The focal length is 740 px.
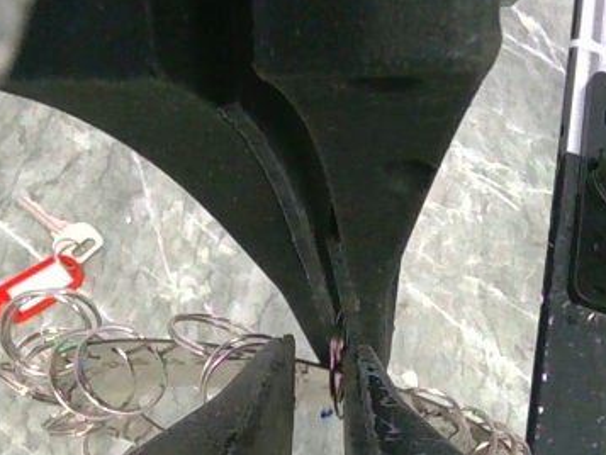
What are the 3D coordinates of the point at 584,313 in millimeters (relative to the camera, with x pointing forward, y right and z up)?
(448, 178, -54)

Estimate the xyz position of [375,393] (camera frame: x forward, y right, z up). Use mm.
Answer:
(110, 11, -25)

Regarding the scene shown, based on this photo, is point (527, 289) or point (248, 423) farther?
point (527, 289)

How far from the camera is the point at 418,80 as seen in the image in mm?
75

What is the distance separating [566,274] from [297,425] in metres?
0.203

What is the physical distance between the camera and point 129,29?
3.10 inches

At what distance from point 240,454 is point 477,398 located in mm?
346

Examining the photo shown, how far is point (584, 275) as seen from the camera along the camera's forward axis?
45.4 cm

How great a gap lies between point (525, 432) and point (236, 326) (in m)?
0.173

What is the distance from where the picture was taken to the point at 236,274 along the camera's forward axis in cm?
41.7

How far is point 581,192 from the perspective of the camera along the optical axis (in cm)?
48.8

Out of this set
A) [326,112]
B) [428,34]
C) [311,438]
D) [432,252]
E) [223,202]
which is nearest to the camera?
[428,34]

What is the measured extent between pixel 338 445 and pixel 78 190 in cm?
20.3

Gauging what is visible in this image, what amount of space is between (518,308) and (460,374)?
6.2 cm

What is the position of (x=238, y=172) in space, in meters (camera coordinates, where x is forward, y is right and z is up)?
(0.110, -0.009, 0.008)

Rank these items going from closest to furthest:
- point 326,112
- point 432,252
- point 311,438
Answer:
point 326,112 < point 311,438 < point 432,252

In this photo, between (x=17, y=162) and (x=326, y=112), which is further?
(x=17, y=162)

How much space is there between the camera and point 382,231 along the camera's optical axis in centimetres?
12.0

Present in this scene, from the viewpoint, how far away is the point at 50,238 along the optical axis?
406 millimetres

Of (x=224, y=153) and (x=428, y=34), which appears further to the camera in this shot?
(x=224, y=153)

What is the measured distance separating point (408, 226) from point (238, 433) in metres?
0.045

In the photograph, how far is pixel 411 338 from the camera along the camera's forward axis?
41.9 cm

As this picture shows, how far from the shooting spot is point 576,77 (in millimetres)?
552
